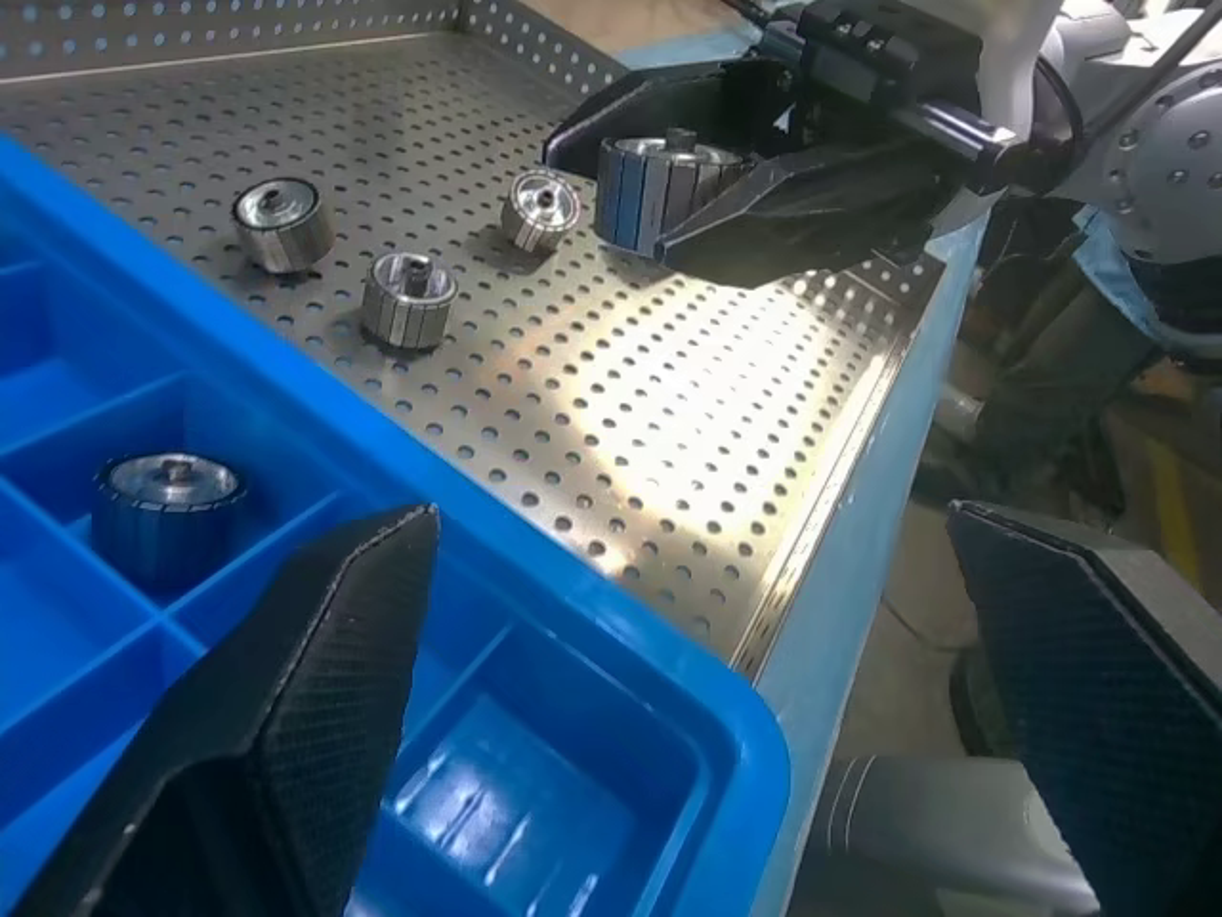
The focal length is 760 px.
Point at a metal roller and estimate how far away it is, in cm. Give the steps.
Pixel: (655, 182)
Edge pixels: (596, 226), (695, 139)
Size in the image = √((695 − 596)² + (226 − 139)²) = 132 px
Real size ≈ 2.9 cm
Distance from the camera = focal length × real size / size in the image = 760 × 2.9 / 132 = 16.7 cm
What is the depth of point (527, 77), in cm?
54.3
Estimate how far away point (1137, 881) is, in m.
0.07
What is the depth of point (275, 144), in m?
0.37
